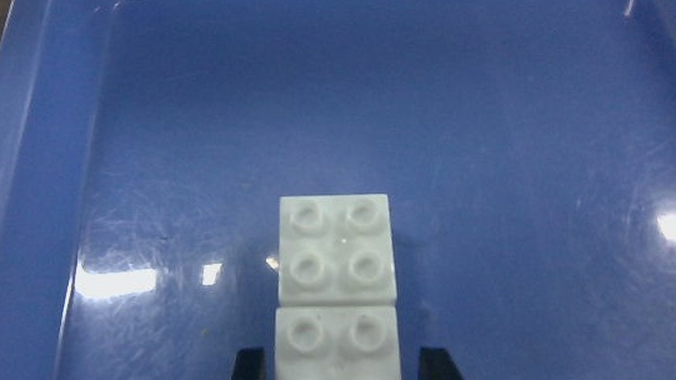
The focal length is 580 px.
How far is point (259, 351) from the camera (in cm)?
15.5
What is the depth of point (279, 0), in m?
0.238
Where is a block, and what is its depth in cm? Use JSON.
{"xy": [336, 355], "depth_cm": 14.7}
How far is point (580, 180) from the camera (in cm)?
18.9
